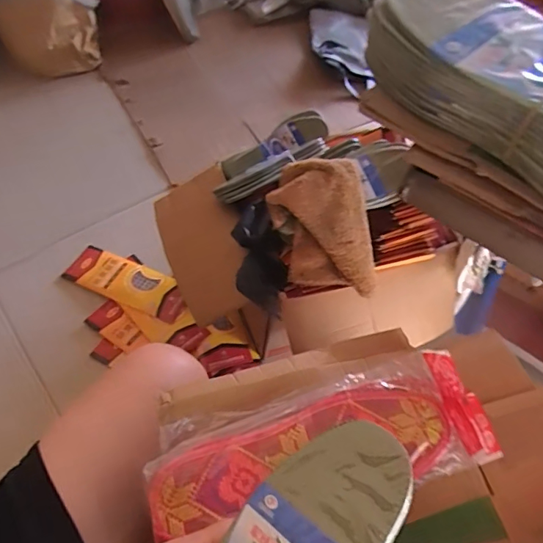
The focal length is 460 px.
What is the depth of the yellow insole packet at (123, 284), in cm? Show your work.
Opposite edges: (76, 259), (183, 308)
Actual span ≈ 26.8 cm
Apparent span = sqrt((183 - 76)^2 + (308 - 259)^2) = 118 px
Distance = focal length * actual span / apparent span = 460 * 26.8 / 118 = 104.5 cm
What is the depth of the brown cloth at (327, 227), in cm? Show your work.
Opposite edges: (320, 158), (320, 286)
Actual span ≈ 19.1 cm
Apparent span = 286 - 158 = 128 px
Distance = focal length * actual span / apparent span = 460 * 19.1 / 128 = 68.6 cm
